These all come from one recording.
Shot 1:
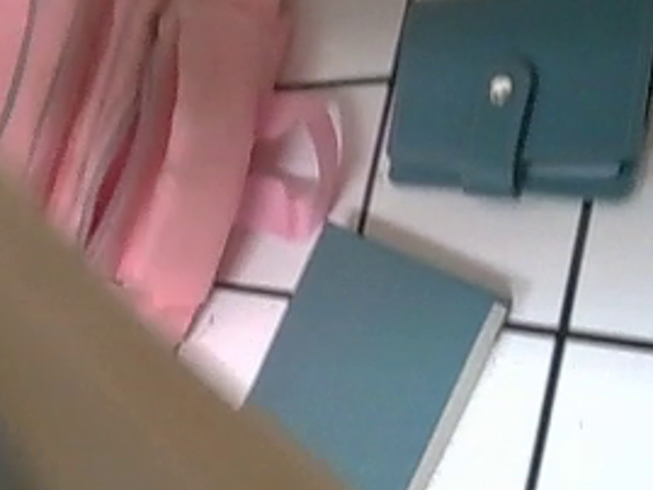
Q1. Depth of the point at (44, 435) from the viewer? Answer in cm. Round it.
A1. Looks like 9 centimeters.

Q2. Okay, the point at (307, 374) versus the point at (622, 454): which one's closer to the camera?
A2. That would be the point at (622, 454).

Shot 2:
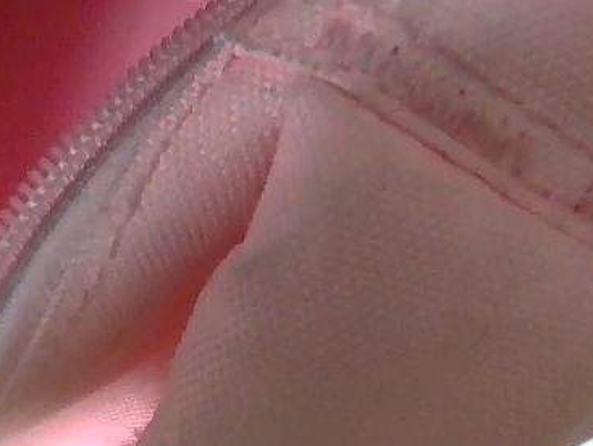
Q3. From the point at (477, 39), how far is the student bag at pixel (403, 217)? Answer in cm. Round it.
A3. roughly 2 centimeters

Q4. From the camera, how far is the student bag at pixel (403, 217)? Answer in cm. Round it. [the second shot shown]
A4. 7 centimeters, roughly.

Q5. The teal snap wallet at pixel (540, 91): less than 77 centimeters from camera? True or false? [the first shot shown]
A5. True

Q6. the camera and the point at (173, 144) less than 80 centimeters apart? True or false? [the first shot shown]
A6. True

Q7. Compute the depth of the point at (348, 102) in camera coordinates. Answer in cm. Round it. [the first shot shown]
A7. Somewhere near 44 centimeters.

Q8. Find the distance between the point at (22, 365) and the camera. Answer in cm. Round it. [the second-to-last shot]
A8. Roughly 8 centimeters from the viewpoint.

